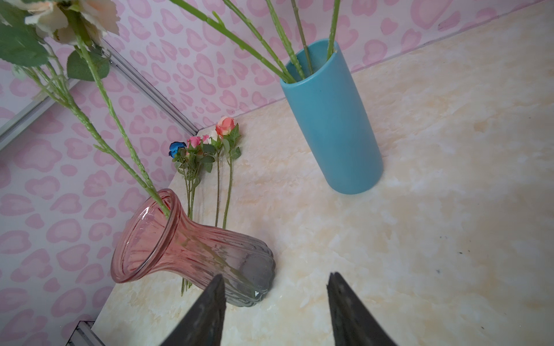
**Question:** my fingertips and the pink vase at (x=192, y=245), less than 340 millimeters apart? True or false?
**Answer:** True

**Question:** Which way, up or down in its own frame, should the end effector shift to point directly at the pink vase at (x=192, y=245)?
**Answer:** Down

